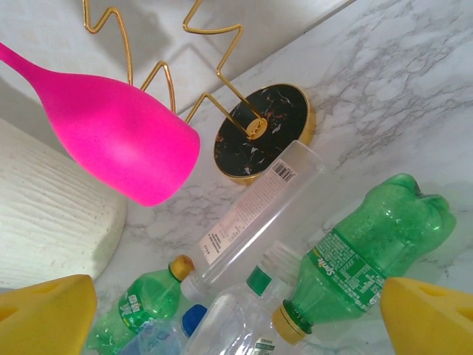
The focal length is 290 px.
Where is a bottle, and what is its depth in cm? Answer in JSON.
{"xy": [400, 223], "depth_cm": 20.6}
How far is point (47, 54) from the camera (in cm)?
48.6
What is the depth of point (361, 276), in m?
0.204
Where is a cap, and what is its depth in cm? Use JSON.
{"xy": [193, 317], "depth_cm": 29.5}
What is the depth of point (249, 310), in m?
0.248
